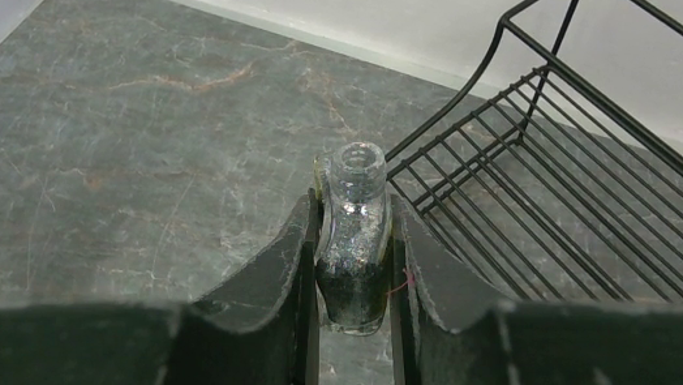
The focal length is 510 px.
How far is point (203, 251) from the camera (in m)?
0.51
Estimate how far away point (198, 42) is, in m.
0.66
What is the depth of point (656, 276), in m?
0.47
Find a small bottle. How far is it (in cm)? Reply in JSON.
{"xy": [351, 257], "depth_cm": 11.3}
